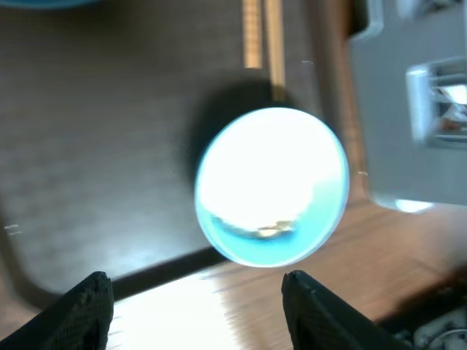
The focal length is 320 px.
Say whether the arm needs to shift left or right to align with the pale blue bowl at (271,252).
Right, judging by the image.

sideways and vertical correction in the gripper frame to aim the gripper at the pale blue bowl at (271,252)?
It's 6.3 cm to the right and 9.6 cm down in the gripper's frame.

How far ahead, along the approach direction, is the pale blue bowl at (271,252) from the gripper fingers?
13.2 cm along the approach axis.

